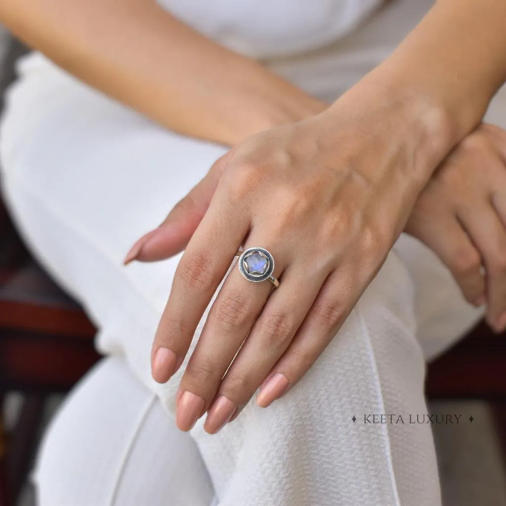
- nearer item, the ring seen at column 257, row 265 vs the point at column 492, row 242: the ring seen at column 257, row 265
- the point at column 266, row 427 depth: 342 mm
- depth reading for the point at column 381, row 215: 371 mm
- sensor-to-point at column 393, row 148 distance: 389 mm
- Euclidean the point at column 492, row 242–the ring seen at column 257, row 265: 122 mm
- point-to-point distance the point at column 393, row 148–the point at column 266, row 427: 134 mm
